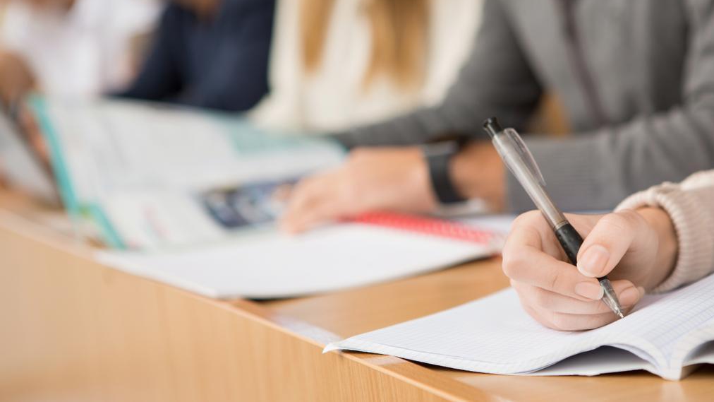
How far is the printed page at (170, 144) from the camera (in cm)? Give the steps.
Edge pixels: (49, 150), (343, 151)
Real size ≈ 34.4 cm
Apparent size = √((343 − 49)² + (151 − 150)²) = 294 px
Focal length ≈ 1760 px
Depth = focal length × real size ÷ apparent size = 1760 × 34.4 ÷ 294 = 205.9 cm
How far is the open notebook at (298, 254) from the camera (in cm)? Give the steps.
Edge pixels: (112, 267), (502, 221)
Real size ≈ 32.1 cm
Apparent size = √((502 − 112)² + (267 − 221)²) = 393 px
Depth = focal length × real size ÷ apparent size = 1760 × 32.1 ÷ 393 = 143.8 cm
